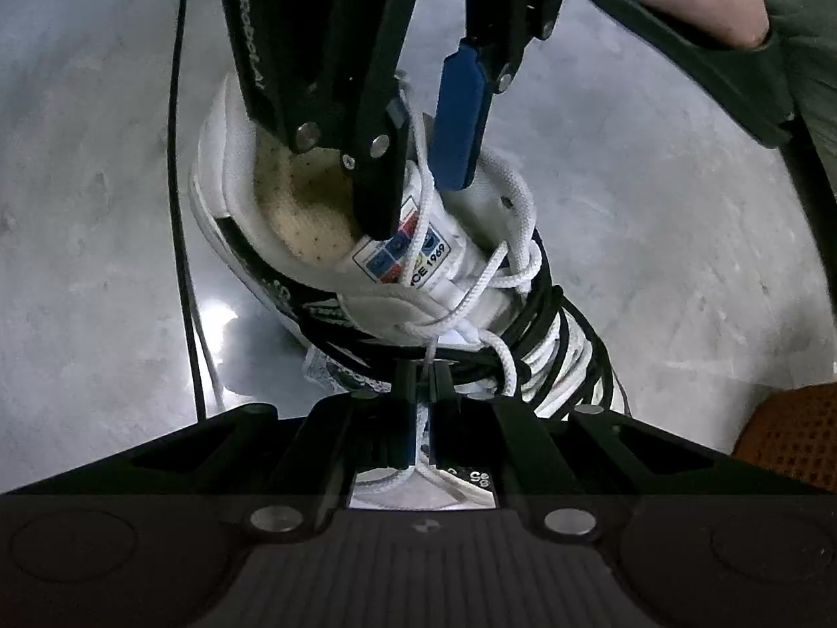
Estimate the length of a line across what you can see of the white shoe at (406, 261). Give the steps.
Real span ≈ 10.0 cm
Edges: (389, 381), (425, 129)
Apparent span = √((425 − 389)² + (381 − 129)²) = 255 px
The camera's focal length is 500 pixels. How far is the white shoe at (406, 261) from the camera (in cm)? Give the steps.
Distance = focal length × real span ÷ apparent span = 500 × 10.0 ÷ 255 = 19.6 cm
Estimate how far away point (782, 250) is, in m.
0.399
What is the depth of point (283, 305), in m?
0.177
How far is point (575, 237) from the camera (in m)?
0.318
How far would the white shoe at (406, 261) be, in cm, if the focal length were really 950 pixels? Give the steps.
Distance = focal length × real span ÷ apparent span = 950 × 10.0 ÷ 255 = 37.3 cm
